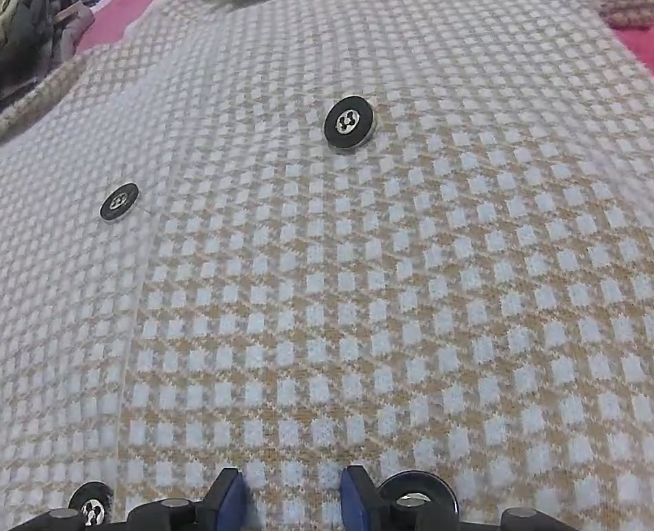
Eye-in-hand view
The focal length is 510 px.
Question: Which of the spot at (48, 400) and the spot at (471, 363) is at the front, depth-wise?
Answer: The spot at (471, 363) is nearer.

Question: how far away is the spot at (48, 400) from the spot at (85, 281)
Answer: Estimated: 2.6 inches.

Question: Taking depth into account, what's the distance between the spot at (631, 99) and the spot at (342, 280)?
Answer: I'd say 7.1 inches.

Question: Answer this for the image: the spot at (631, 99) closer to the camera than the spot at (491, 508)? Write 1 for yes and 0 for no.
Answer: 0

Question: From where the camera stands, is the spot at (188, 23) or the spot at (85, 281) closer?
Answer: The spot at (85, 281) is closer.

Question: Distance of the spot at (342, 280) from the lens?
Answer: Estimated at 7.7 inches.

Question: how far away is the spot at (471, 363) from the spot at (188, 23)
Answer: They're about 17.8 inches apart.

